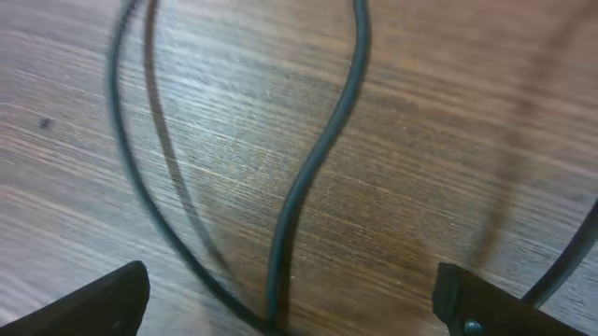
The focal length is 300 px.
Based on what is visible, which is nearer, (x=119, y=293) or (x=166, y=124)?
(x=119, y=293)

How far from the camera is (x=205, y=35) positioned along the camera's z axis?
0.383 ft

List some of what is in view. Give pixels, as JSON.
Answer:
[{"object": "cable", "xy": [310, 165]}]

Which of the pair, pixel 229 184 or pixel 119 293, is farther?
pixel 229 184

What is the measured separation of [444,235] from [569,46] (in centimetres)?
7.3

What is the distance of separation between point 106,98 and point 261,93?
0.065 m

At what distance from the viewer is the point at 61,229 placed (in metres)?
0.125

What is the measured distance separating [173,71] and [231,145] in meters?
0.038

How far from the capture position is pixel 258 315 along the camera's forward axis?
0.366 ft

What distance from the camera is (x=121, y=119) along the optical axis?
0.399 ft

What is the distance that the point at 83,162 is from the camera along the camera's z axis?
4.89 inches

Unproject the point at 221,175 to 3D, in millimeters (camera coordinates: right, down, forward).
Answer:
(-28, 3, 115)

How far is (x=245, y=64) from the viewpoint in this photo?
114 millimetres

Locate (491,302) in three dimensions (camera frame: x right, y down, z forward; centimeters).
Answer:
(4.6, 3.2, 7.0)

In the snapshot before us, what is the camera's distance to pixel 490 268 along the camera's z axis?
0.326 feet

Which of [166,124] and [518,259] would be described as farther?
[166,124]

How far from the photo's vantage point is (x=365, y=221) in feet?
0.348

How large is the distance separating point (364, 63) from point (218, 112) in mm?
57
